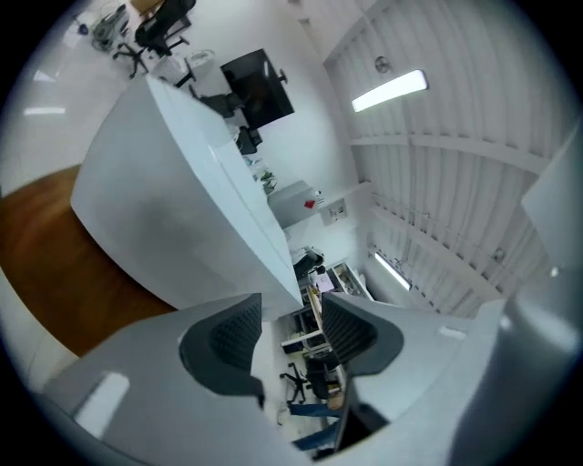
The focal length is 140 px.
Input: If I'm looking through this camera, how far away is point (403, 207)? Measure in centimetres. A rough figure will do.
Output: ~208 cm.
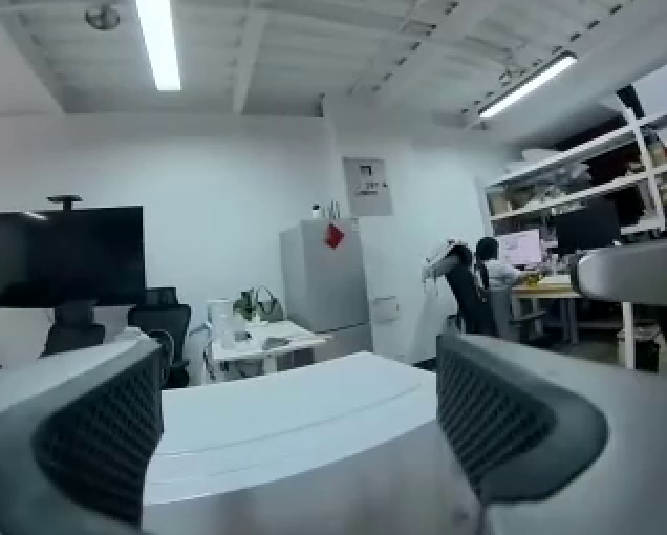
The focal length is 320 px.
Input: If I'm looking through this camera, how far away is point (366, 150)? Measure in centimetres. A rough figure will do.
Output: ~302 cm.
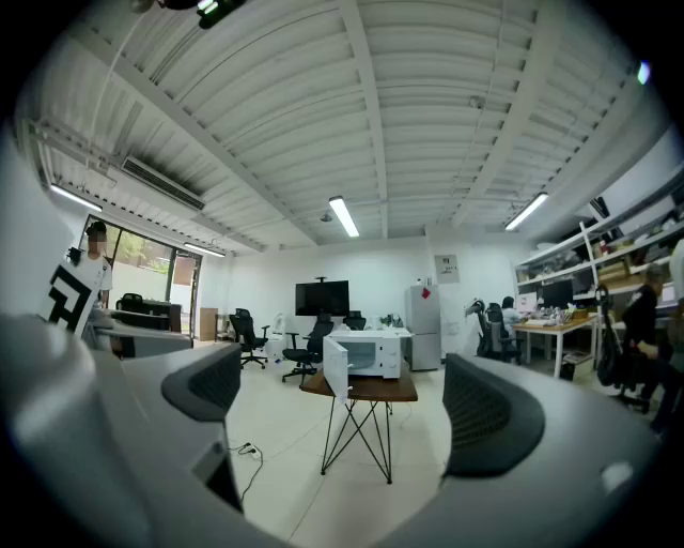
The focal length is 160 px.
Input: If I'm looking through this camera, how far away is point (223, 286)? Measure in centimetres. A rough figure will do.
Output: ~442 cm.
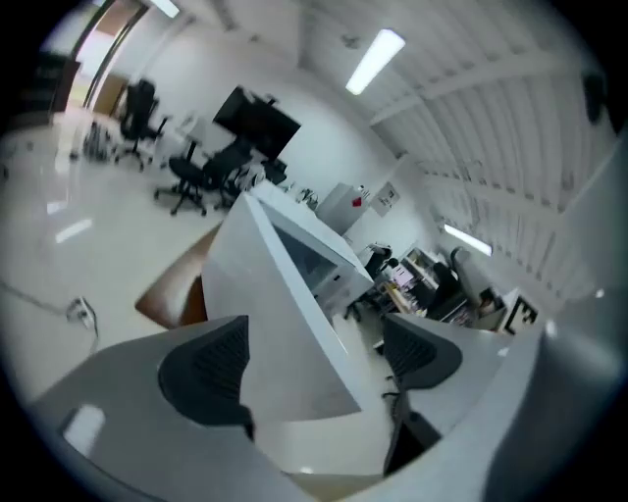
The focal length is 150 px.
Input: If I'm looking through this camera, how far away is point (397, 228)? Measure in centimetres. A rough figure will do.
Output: ~307 cm.
